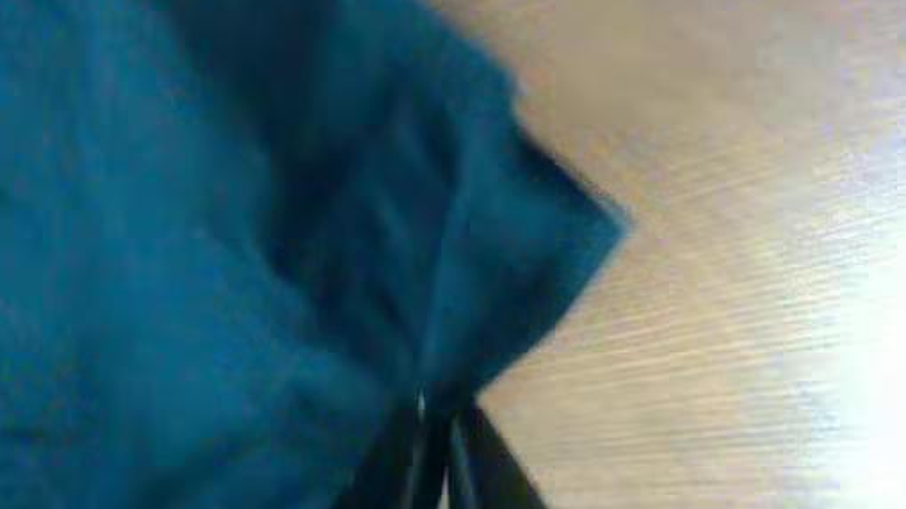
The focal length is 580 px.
### The fabric near 234,234 sideways from the fingers: how far?
[A] 2.6 in to the right [B] 2.6 in to the left
B

### From where this photo was taken, how far away is the fabric near 234,234?
[A] 4.6 in [B] 7.5 in
B

